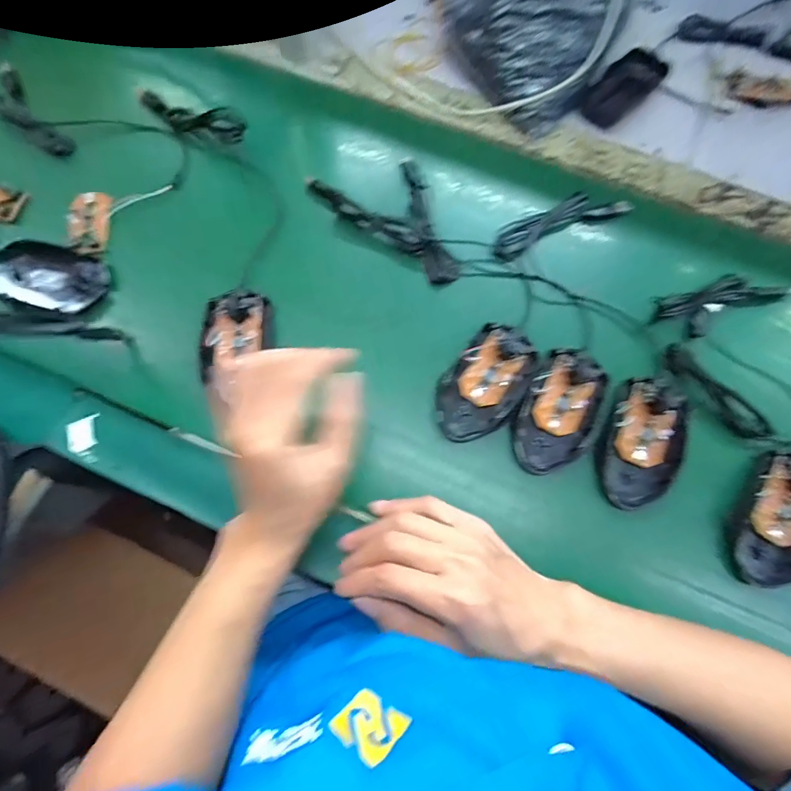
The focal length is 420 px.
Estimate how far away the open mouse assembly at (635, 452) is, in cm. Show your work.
Opposite edges: (667, 379), (616, 508)
Physical size ≈ 11.6 cm
Size in pixels = √((667 − 616)² + (508 − 379)²) = 139 px
Depth = focal length × physical size ÷ size in pixels = 420 × 11.6 ÷ 139 = 35.1 cm
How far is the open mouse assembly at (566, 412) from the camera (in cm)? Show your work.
Opposite edges: (587, 355), (530, 473)
Physical size ≈ 11.3 cm
Size in pixels = √((587 − 530)² + (473 − 355)²) = 131 px
Depth = focal length × physical size ÷ size in pixels = 420 × 11.3 ÷ 131 = 36.2 cm
